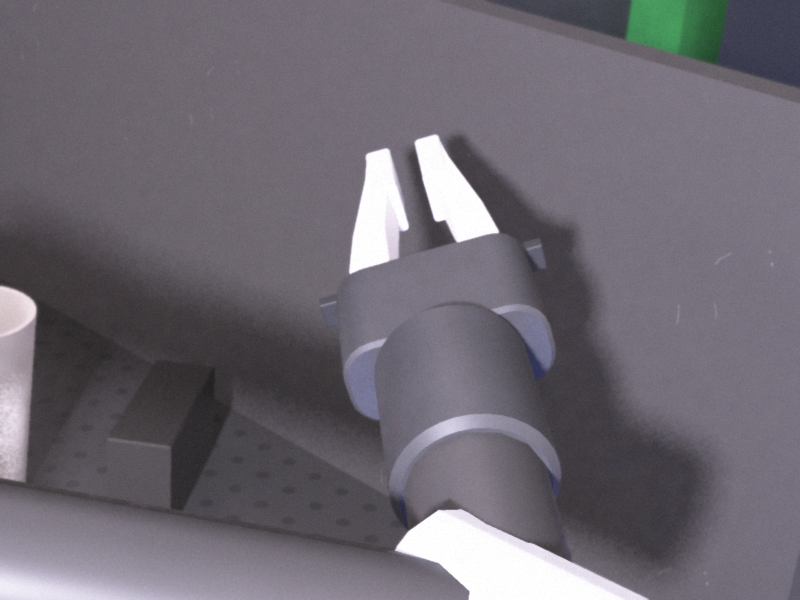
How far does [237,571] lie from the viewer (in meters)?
0.346

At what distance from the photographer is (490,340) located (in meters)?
0.464

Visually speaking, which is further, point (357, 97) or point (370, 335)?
point (357, 97)

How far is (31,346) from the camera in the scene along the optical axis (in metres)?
0.755

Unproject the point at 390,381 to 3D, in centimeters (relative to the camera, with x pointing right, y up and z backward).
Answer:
(-0.3, -2.6, -46.4)

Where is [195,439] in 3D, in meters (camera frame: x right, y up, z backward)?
(-0.115, -0.079, -0.807)

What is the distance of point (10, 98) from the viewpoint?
97.1 cm

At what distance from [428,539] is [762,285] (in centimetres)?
29.6

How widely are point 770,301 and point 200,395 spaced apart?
1.096 feet

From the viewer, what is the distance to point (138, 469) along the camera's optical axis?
2.493 ft

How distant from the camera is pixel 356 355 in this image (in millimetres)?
490

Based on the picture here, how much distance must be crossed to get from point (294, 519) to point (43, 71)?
0.351 meters

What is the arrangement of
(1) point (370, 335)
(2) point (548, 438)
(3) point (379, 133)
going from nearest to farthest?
(2) point (548, 438) → (1) point (370, 335) → (3) point (379, 133)

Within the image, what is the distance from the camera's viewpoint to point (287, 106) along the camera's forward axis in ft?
2.590

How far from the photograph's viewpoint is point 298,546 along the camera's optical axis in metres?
0.358

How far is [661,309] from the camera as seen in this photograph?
25.97 inches

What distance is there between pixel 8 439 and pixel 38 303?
26.6cm

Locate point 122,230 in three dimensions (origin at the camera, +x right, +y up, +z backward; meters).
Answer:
(-0.180, 0.045, -0.927)

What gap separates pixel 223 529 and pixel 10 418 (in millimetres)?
433

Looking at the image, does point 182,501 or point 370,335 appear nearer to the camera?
point 370,335

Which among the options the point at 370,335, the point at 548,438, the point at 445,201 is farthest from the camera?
the point at 445,201

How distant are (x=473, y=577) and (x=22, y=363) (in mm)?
443
